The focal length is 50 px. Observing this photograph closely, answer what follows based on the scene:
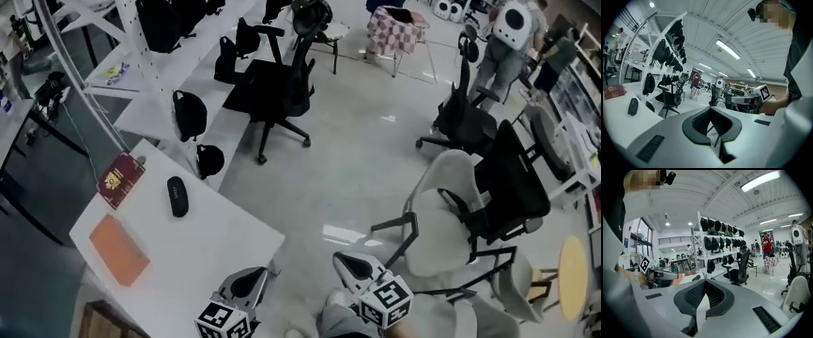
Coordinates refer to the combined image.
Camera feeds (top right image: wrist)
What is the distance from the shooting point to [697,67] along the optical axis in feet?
15.792

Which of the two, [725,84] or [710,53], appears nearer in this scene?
[710,53]

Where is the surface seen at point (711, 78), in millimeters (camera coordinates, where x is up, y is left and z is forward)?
(396, -277, 4810)

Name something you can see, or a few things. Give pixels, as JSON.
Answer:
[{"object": "glasses case", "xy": [632, 106]}]

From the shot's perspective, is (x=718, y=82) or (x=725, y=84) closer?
(x=718, y=82)

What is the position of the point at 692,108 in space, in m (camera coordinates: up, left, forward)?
(-0.959, 0.615, 1.712)

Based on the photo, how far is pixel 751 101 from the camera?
155 mm

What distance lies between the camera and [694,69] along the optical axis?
16.652 ft

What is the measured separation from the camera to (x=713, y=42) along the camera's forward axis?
193.8 centimetres

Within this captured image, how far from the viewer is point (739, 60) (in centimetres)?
252.4

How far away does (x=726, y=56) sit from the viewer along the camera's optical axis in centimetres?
269.4

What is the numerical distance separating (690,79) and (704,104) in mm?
3469

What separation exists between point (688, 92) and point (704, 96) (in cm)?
118.8

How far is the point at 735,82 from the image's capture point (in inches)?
173.02

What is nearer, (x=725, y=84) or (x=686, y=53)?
(x=686, y=53)

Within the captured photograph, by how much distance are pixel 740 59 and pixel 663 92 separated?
3.444 m

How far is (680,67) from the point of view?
5.054 feet

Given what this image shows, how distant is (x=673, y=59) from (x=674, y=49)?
0.604 metres
